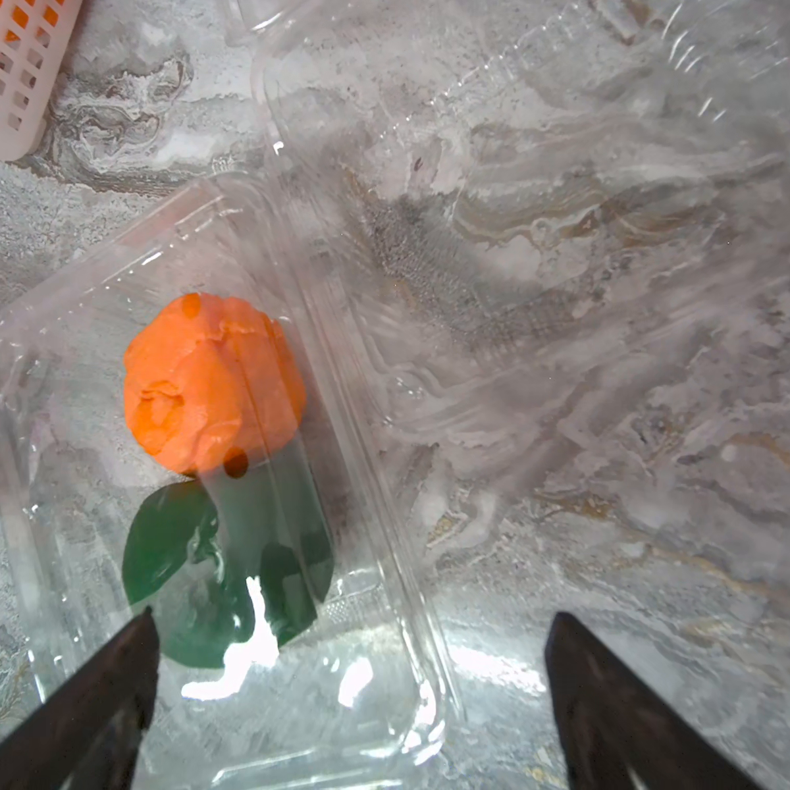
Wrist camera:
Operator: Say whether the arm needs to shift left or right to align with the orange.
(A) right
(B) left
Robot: (B)
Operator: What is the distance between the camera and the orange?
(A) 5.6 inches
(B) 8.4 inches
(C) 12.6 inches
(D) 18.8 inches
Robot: (A)
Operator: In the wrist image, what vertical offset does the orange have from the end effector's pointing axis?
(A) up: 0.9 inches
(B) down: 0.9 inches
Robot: (A)
